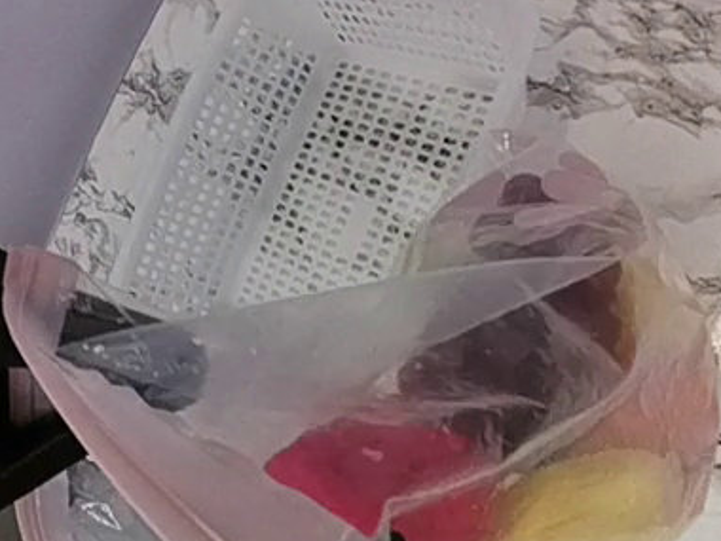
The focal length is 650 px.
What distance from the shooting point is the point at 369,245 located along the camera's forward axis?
0.50 meters

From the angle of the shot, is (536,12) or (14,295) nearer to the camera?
(14,295)

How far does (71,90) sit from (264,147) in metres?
0.38

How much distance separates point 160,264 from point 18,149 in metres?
0.37

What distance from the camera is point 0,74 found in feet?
2.23

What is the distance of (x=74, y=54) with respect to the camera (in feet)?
2.43

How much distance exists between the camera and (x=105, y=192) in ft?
2.31

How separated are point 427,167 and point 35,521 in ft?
1.24

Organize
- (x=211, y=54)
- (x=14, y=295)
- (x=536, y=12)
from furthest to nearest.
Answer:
(x=211, y=54), (x=536, y=12), (x=14, y=295)

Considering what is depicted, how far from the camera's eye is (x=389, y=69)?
518 millimetres

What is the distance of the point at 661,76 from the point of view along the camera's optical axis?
39.8 centimetres

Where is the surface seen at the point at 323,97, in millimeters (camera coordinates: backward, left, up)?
(-549, 32, 148)

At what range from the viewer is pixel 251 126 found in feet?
1.75

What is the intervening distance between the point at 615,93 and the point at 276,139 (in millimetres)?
287

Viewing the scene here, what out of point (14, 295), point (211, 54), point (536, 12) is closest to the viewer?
point (14, 295)

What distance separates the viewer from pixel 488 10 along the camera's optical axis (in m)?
0.38

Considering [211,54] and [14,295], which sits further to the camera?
[211,54]

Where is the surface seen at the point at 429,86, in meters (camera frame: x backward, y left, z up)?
(-0.492, -0.054, 0.142)

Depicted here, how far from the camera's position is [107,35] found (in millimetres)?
764

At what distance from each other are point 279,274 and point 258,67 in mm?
172

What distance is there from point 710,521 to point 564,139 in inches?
10.56

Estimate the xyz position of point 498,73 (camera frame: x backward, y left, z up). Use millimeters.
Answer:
(-450, -100, 141)
